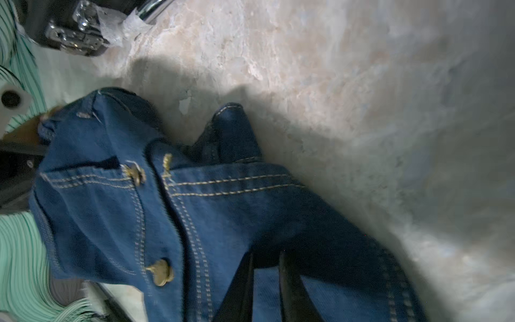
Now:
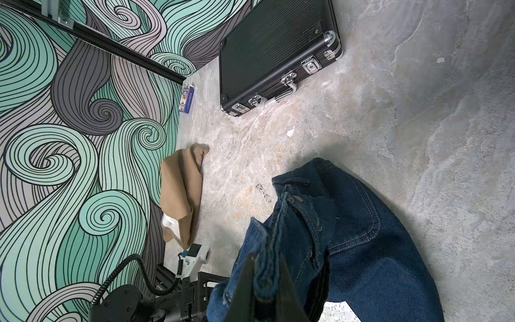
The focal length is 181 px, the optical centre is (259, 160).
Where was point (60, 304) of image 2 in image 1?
out of view
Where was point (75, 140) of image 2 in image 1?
out of view
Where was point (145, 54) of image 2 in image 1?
out of view
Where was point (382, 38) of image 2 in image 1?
out of view
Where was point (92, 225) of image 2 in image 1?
out of view
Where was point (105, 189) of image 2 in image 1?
out of view
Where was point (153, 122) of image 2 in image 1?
out of view
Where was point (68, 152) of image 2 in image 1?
out of view
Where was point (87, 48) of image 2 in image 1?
out of view
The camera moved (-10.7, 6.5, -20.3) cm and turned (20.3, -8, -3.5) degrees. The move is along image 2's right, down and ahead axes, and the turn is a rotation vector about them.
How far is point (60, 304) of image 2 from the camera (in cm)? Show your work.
Match in image 1: out of view, so can't triangulate
Estimated depth ≈ 52.3 cm
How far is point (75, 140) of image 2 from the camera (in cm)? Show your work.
Match in image 1: out of view, so can't triangulate
Estimated depth ≈ 54.9 cm
